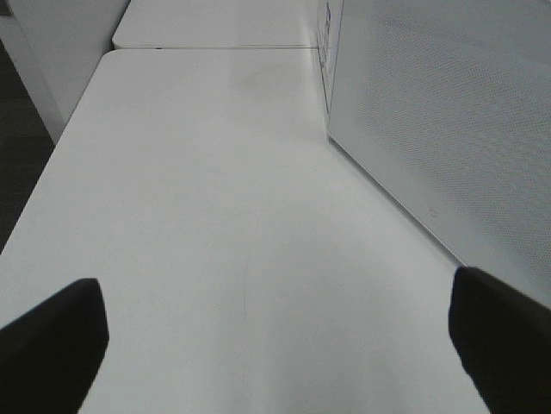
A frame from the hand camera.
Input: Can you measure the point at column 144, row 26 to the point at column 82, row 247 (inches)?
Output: About 18.4 inches.
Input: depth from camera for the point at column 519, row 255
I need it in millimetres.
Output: Roughly 341 millimetres from the viewpoint.
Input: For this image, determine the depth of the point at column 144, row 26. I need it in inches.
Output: Roughly 29.7 inches.
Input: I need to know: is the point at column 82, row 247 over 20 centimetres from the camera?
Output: yes
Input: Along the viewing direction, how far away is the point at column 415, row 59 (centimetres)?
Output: About 36.5 centimetres from the camera.
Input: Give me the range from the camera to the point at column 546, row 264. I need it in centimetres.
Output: About 32.0 centimetres.
